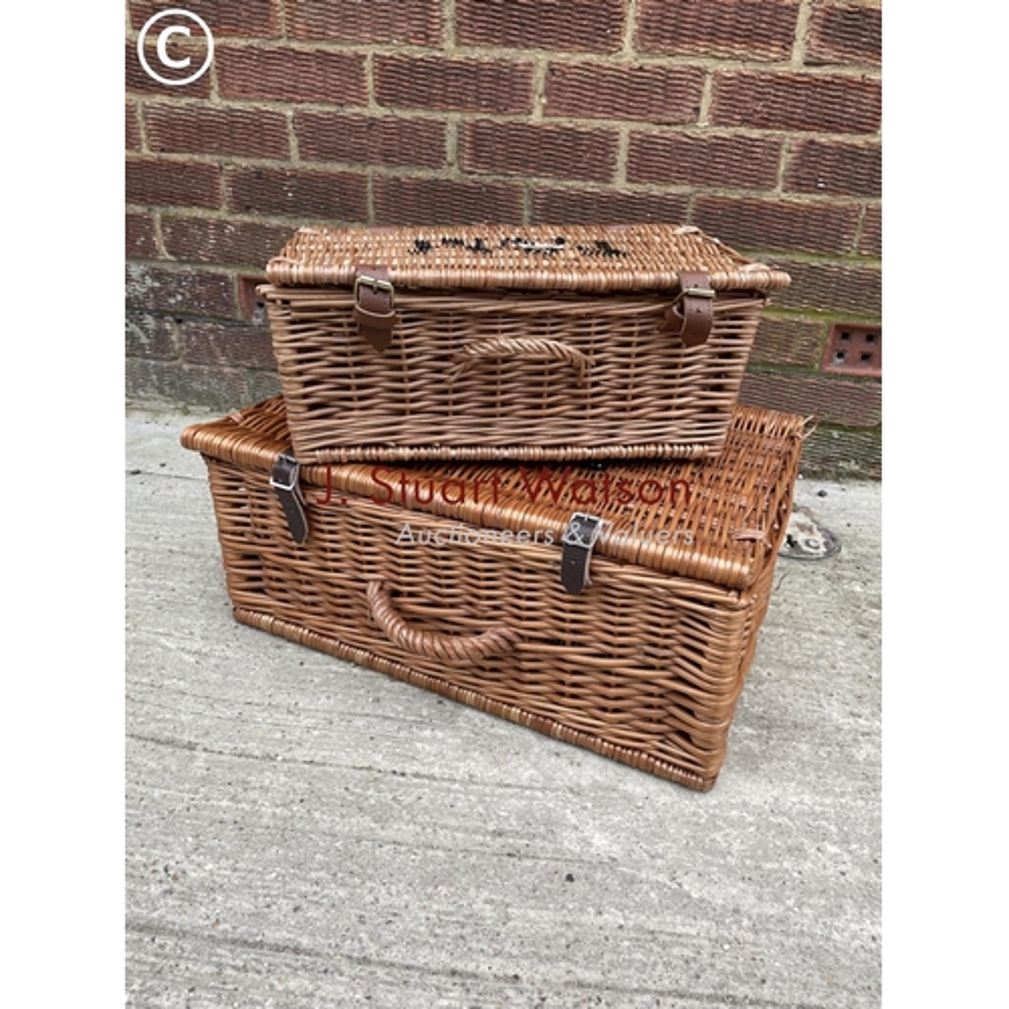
the hamper lid near (545, 499) len ... 53.8 cm.
the leather strap near (374, 305) camera distance ... 101.6 cm.
the red brick near (796, 101) longest visible dimension ... 18.6 cm.
approx. length of the wicker basket near (521, 580) ... 48.0 cm.
farther from lens, the hamper lid near (545, 499) or the red brick near (796, 101) ... The red brick.
